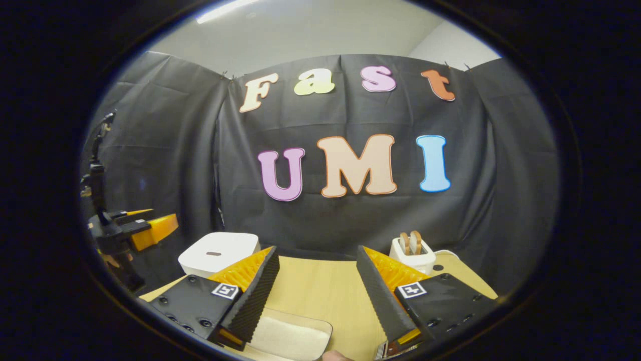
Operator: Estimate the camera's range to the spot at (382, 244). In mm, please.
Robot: It's 740 mm away.
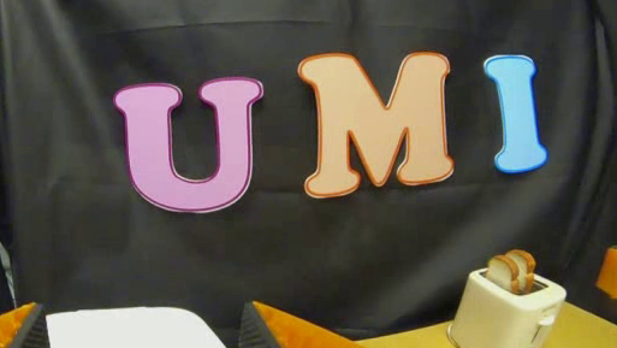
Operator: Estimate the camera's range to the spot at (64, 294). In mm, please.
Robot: It's 723 mm away.
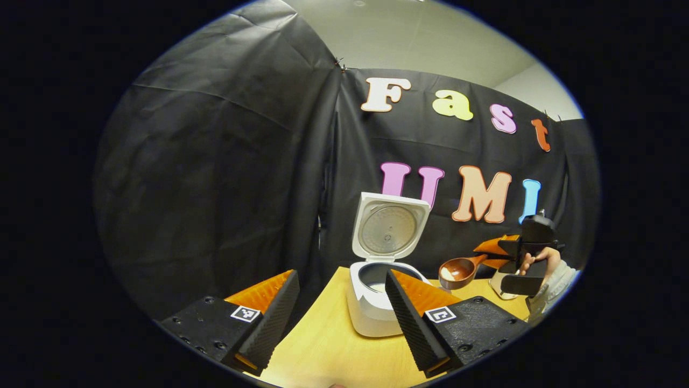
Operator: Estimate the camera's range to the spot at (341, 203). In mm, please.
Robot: It's 904 mm away.
